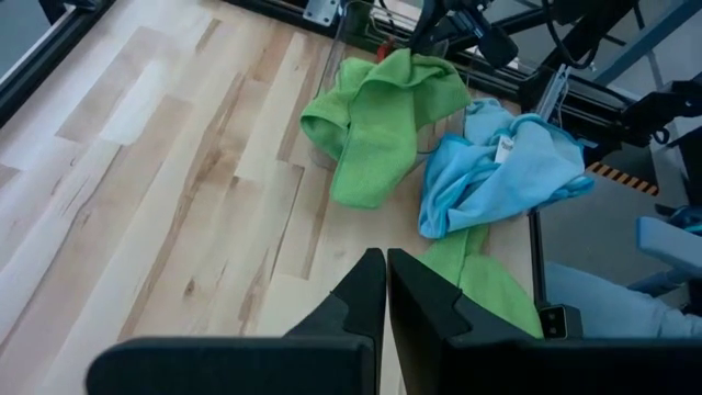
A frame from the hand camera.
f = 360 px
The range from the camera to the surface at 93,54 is 49.9 centimetres.
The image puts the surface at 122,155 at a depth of 44.5 centimetres.
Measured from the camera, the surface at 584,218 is 165.7 centimetres away.
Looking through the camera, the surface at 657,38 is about 183.3 centimetres away.
